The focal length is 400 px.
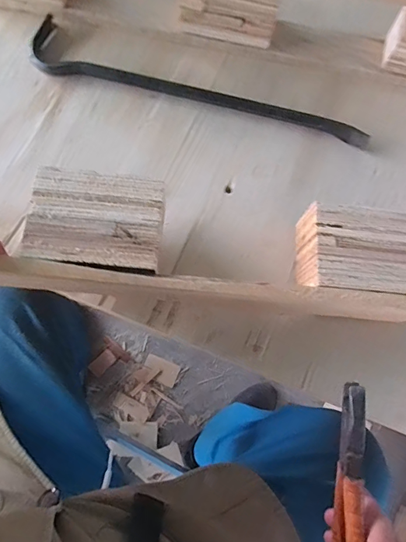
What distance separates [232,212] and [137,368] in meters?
0.675

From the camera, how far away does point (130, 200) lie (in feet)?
1.222

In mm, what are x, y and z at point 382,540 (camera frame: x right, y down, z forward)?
(140, 210, 310)

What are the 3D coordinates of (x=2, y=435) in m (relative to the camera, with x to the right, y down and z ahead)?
(-0.210, 0.172, 0.417)

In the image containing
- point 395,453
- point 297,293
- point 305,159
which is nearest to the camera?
point 297,293

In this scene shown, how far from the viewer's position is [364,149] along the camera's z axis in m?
0.495

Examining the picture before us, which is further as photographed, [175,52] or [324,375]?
[175,52]

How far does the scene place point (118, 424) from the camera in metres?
0.971

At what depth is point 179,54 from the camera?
0.536 meters

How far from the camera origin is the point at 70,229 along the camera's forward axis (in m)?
0.359

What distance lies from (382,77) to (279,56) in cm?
14.0

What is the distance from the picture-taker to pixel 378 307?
0.380 metres

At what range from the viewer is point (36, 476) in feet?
1.241

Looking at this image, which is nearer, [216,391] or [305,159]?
[305,159]

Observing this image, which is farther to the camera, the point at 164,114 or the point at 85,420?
the point at 85,420

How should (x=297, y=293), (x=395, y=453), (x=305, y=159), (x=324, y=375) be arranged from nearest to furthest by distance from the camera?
1. (x=297, y=293)
2. (x=324, y=375)
3. (x=305, y=159)
4. (x=395, y=453)

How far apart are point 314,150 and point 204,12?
219 millimetres

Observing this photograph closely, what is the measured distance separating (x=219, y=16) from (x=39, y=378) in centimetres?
51.9

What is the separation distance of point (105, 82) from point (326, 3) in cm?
35.3

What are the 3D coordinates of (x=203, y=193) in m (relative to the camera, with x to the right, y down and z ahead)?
(0.000, -0.092, 0.473)

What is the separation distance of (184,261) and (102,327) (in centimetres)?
67.5

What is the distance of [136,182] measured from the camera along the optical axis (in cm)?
37.8

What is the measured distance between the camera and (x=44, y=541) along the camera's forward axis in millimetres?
292
